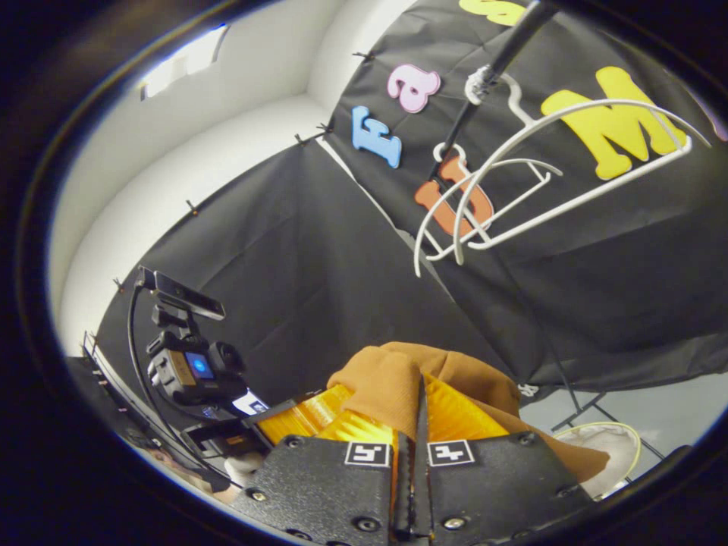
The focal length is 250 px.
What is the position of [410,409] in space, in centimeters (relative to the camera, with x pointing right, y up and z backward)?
(1.8, -7.0, -9.3)

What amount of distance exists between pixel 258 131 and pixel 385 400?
2269 millimetres

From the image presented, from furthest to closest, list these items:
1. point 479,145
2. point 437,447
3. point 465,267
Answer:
point 465,267 > point 479,145 > point 437,447

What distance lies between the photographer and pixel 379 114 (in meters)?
0.787

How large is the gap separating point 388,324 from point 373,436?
100.8 cm

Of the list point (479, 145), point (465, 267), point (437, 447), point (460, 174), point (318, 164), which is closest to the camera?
point (437, 447)

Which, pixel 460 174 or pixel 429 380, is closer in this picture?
pixel 429 380

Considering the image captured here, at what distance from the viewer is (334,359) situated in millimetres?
1142

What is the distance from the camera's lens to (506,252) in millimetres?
736

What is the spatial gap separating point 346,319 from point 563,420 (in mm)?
1321

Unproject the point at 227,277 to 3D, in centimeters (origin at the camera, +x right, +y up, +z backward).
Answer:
(-65.5, -1.7, -102.8)

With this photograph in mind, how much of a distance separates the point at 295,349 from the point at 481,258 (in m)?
0.952

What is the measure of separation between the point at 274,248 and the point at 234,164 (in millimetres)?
1166

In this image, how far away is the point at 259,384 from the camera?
103.2 cm

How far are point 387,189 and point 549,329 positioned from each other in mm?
979

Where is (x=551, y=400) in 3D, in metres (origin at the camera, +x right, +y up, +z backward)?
(0.895, -0.736, -0.780)

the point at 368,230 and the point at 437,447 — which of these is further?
the point at 368,230

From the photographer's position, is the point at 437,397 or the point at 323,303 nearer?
the point at 437,397

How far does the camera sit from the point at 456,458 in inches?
2.05

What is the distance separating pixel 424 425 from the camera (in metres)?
0.081

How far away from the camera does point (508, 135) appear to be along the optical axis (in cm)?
48.3

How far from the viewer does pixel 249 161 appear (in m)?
1.601

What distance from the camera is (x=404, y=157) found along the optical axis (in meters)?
0.843
